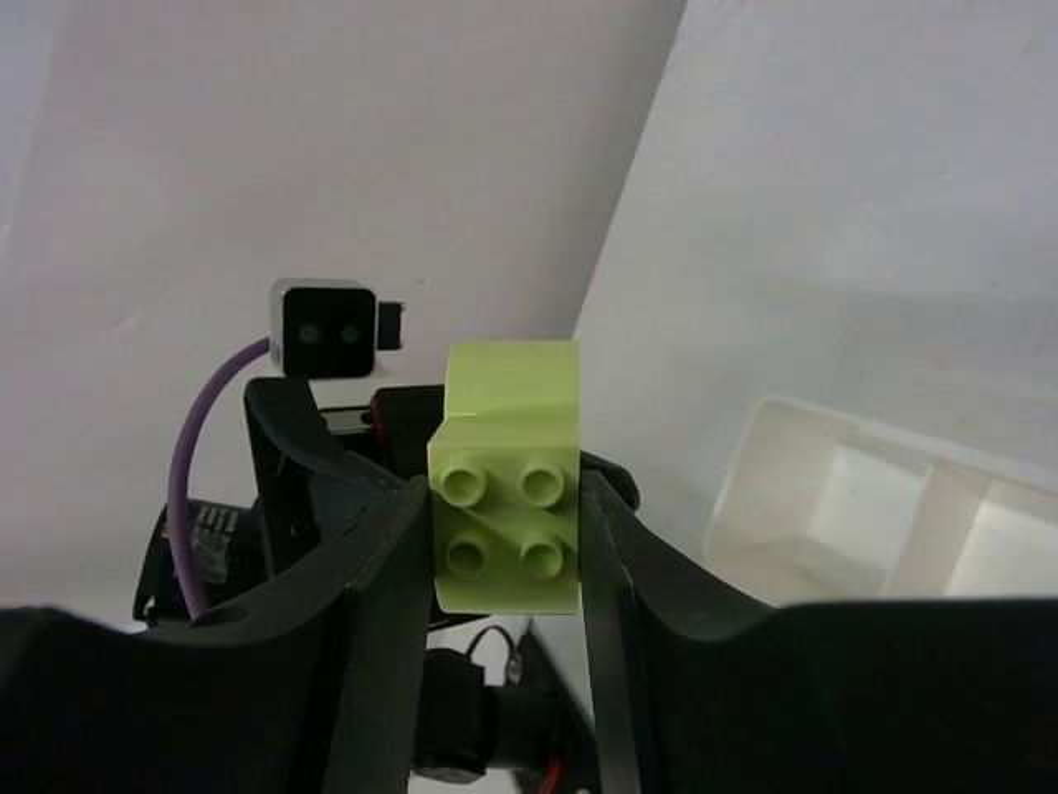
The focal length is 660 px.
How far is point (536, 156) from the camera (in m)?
0.748
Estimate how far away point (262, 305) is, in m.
0.687
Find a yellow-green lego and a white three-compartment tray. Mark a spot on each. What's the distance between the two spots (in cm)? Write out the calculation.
Yellow-green lego: pixel (505, 447), depth ≈ 13.3 cm
White three-compartment tray: pixel (838, 505), depth ≈ 35.0 cm
Difference in the image plane ≈ 17.7 cm
Depth difference = 35.0 − 13.3 = 21.7 cm
Distance = √(difference in the image plane² + depth difference²) = √(17.7² + 21.7²) = 28.0 cm
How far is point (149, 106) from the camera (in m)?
0.612
